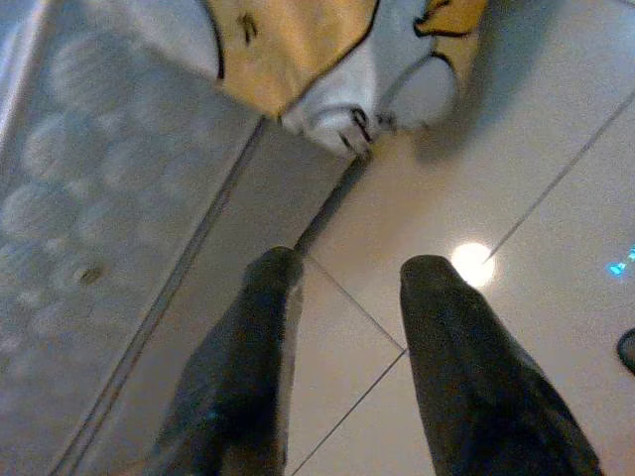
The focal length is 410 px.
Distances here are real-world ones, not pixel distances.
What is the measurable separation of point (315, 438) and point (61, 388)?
1.417 feet

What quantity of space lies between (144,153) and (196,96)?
74 millimetres

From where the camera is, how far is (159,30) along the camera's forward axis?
0.966 ft

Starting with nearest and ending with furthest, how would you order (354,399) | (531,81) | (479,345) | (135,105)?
(479,345), (135,105), (531,81), (354,399)

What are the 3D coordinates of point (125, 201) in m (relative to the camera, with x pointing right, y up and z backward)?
(-0.197, 0.039, -0.407)

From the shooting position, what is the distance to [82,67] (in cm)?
30.6

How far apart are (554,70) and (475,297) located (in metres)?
0.605

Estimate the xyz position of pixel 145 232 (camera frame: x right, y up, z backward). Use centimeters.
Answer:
(-19.6, 0.8, -45.2)

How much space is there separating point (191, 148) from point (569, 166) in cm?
48.5

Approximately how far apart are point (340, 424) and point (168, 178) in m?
0.541

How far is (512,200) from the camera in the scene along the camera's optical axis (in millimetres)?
572

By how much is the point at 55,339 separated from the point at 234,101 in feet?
1.150

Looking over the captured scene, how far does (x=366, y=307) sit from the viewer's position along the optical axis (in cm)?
70.8

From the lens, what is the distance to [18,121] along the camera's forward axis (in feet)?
1.000

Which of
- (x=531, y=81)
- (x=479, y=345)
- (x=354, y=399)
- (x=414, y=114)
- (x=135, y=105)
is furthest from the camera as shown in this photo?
(x=354, y=399)

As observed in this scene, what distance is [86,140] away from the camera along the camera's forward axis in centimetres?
34.3

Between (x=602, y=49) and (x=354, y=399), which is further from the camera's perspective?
(x=354, y=399)

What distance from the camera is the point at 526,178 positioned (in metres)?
0.564

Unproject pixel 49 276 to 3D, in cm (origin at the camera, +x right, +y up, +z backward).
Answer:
(-27.7, -3.7, -41.0)

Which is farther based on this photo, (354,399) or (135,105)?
(354,399)

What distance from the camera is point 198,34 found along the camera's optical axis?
1.020 ft

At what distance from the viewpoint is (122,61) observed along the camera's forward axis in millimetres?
319
